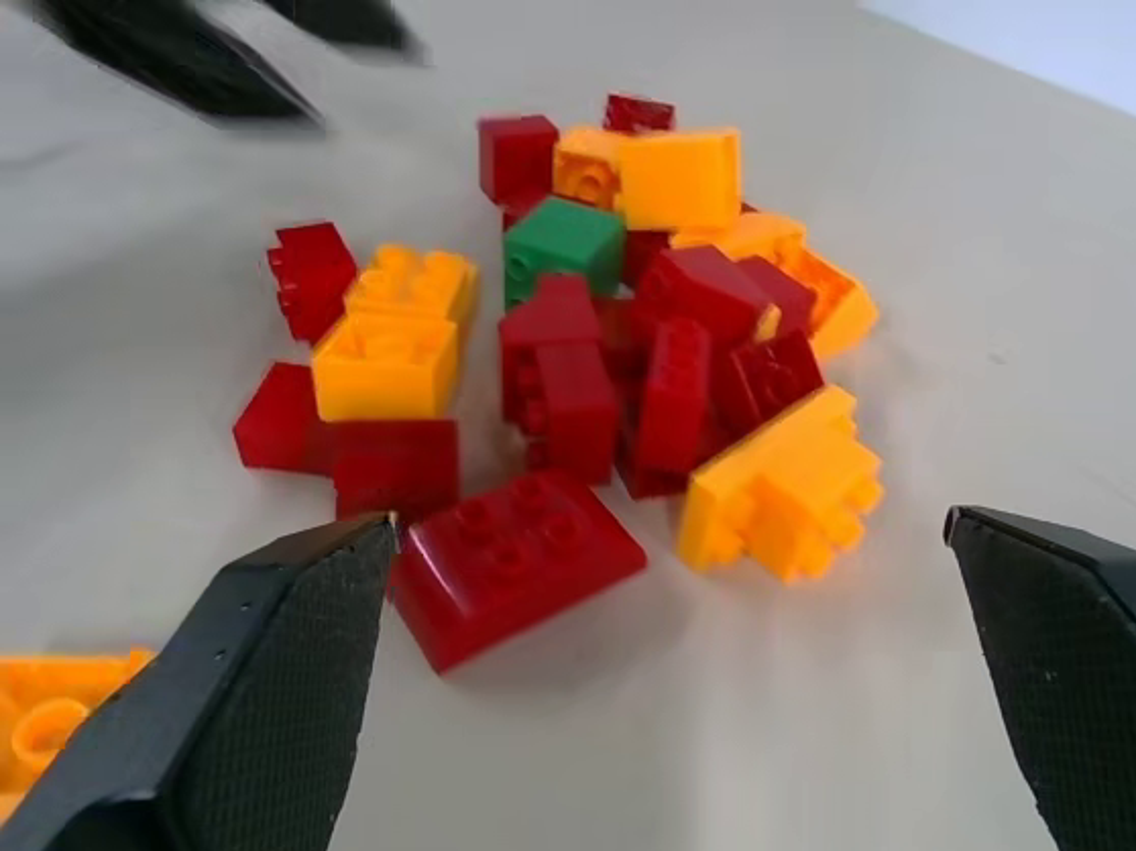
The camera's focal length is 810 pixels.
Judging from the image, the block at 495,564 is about 5.6 centimetres long.
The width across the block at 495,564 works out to 3.4 centimetres.
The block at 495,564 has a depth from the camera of 18.6 centimetres.
